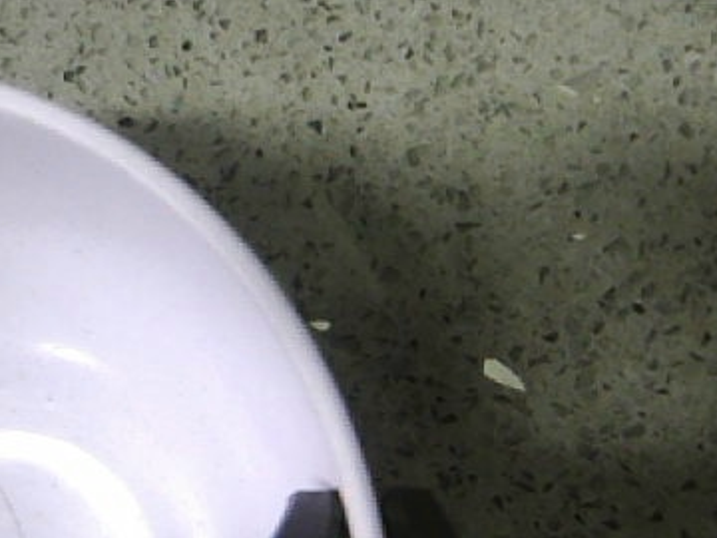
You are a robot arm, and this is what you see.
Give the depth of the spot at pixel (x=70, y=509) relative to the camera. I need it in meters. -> 0.152 m
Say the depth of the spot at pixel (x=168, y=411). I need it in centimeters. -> 14.7 cm
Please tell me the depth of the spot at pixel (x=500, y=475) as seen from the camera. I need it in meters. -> 0.152 m
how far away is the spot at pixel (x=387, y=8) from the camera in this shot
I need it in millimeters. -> 177 mm
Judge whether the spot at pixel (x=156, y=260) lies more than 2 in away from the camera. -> Yes
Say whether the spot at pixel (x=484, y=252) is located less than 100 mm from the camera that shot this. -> No
